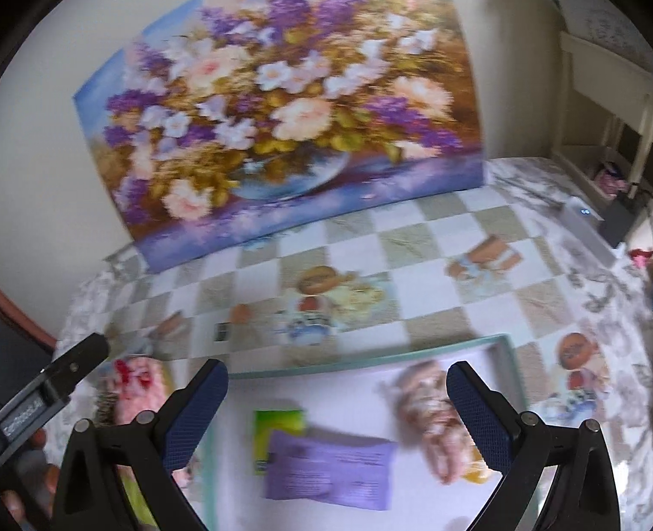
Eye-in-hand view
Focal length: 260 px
Input: what is distance of pixel column 421, row 185 to the camera
(Unit: cm) Return JSON.
Output: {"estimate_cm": 34.3}
Input: If you measured from the camera, would the tray at column 512, row 367 or pixel column 399, row 239 be closer? Return JSON.
Output: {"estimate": "tray at column 512, row 367"}
Input: Using depth, how far is pixel column 294, row 189 from the tray at column 512, row 367 in cm? Return JSON.
Output: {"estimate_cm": 33.0}
Input: Say whether pixel column 491, row 345 is located less than 8.5 cm from the camera that shot this. Return JSON.
Output: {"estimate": false}
Input: Find the depth of pixel column 247, row 124. (Unit: cm) Return JSON.
Output: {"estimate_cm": 29.6}
Input: Pixel column 545, row 162 is how far from the camera in cm? Return JSON.
Output: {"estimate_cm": 34.5}
Input: Depth reading at pixel column 294, row 189 in cm? Return JSON.
Output: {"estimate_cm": 34.8}
